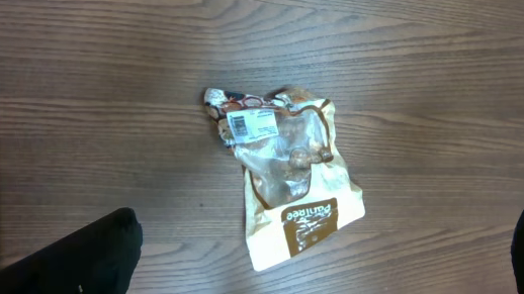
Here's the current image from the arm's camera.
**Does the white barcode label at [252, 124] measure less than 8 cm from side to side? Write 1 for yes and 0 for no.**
1

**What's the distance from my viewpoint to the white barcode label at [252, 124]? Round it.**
approx. 35 cm

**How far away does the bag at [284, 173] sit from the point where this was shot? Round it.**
approx. 38 cm

